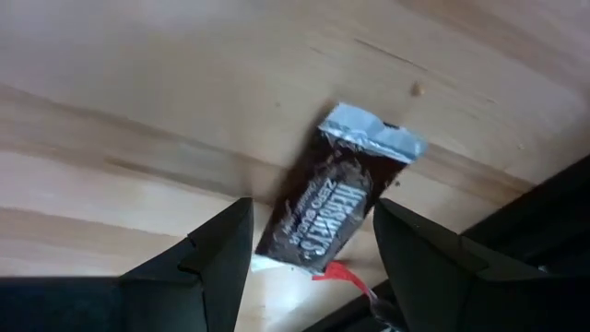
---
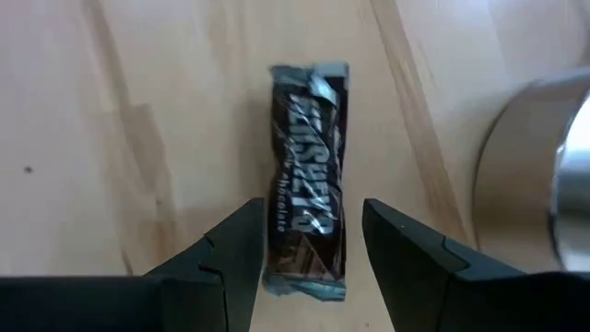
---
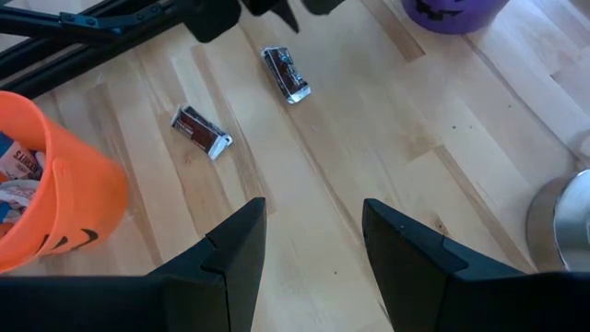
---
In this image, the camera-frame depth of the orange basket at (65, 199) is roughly 23cm.
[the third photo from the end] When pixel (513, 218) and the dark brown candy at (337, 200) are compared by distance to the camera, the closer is the dark brown candy at (337, 200).
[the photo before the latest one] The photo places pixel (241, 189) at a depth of 12cm.
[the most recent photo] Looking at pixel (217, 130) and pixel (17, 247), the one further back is pixel (217, 130).
